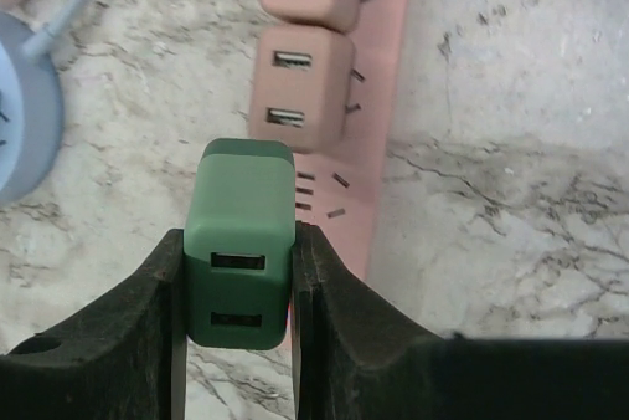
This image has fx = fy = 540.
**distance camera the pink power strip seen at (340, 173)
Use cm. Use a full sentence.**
Seen from the camera, the pink power strip seen at (340, 173) lies at a depth of 21.5 centimetres.

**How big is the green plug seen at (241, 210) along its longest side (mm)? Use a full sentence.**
At its longest, the green plug seen at (241, 210) measures roughly 55 millimetres.

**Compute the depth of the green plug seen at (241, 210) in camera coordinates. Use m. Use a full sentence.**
The camera sees the green plug seen at (241, 210) at a depth of 0.124 metres.

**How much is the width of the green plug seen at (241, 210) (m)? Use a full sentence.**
The width across the green plug seen at (241, 210) works out to 0.024 metres.

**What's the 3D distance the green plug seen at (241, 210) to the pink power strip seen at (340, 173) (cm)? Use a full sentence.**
In the real scene, the green plug seen at (241, 210) and the pink power strip seen at (340, 173) are separated by 9.8 centimetres, point to point.

